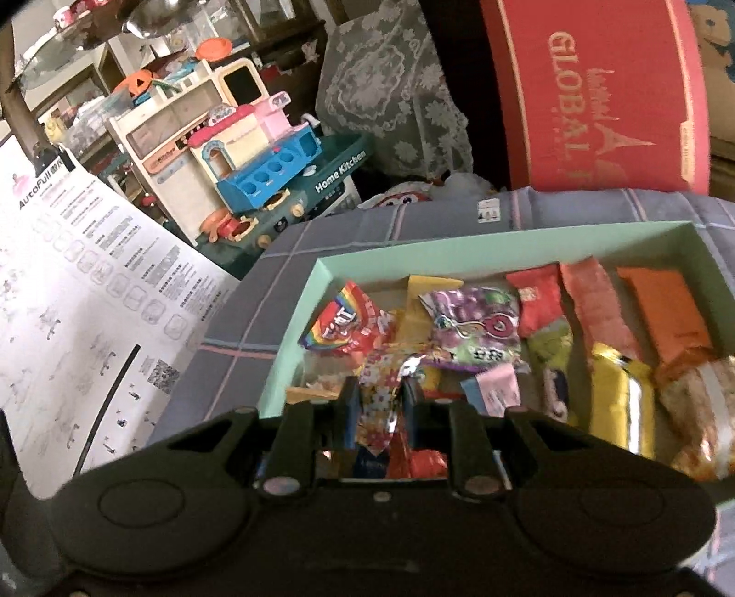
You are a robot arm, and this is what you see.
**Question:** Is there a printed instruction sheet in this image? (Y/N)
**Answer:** Y

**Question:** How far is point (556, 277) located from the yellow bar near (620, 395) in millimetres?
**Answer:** ~136 mm

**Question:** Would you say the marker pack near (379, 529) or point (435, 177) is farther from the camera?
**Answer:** No marker pack in view, so I can't say.

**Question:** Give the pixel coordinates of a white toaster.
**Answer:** This photo doesn't show any white toaster.

